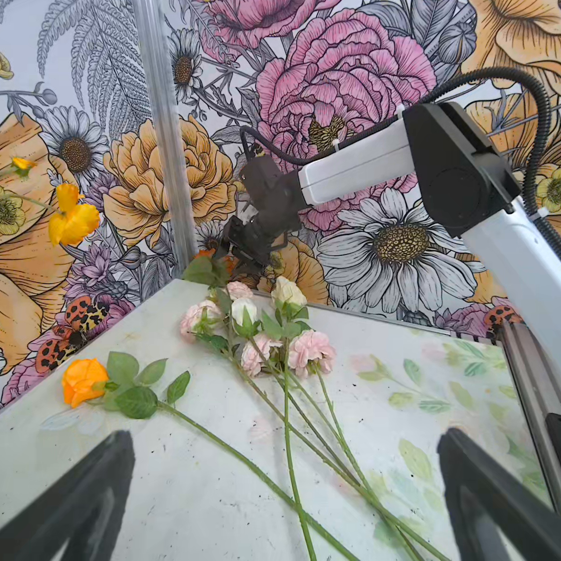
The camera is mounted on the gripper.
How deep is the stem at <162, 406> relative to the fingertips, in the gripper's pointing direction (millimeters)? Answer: About 256 mm
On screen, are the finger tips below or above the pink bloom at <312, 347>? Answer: Below
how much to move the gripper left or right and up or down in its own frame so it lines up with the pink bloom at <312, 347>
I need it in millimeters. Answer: Right 37 mm / down 227 mm
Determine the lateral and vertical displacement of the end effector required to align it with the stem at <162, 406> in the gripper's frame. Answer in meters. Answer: Left 0.178 m / down 0.273 m
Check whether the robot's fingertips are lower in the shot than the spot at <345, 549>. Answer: No
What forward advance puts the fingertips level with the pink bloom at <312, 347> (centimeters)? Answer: About 32.0 cm
